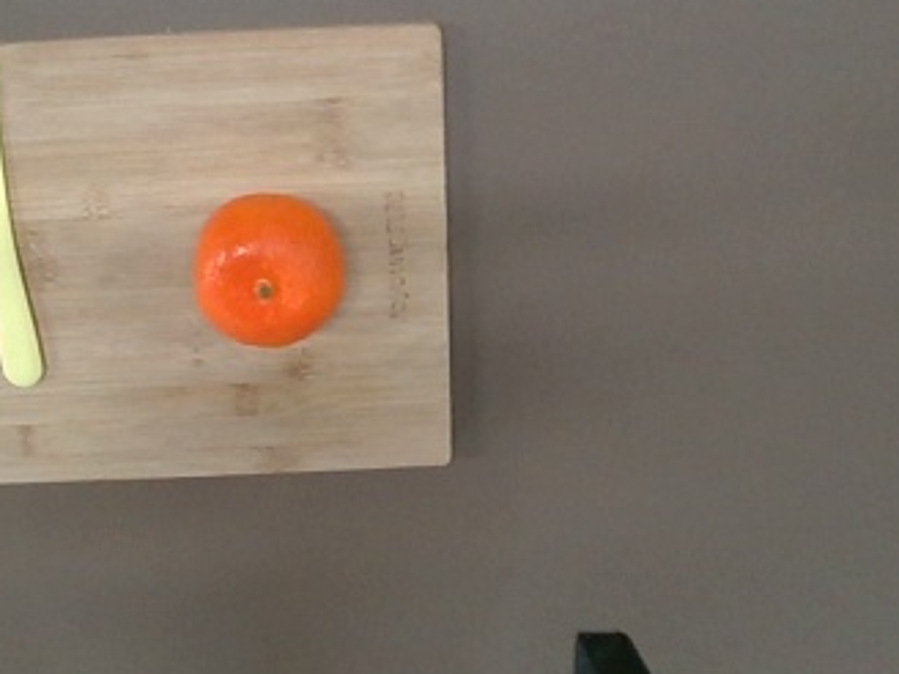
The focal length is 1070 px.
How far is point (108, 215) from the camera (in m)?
0.55
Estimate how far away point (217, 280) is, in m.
0.50
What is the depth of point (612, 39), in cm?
53.9
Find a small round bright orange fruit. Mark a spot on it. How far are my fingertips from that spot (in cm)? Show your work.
Where the fingertips would meet: pixel (265, 657), depth ~ 16.4 cm
Small round bright orange fruit: pixel (272, 269), depth ~ 49.7 cm
Forward = object depth - fingertip depth = 49.7 - 16.4 = 33.3 cm
Right of the fingertips ~ -1.7 cm
Down from the fingertips ~ -5.6 cm
Distance = sqrt(forward**2 + right**2 + down**2) = sqrt(33.3**2 + (-1.7)**2 + (-5.6)**2) = 33.8 cm
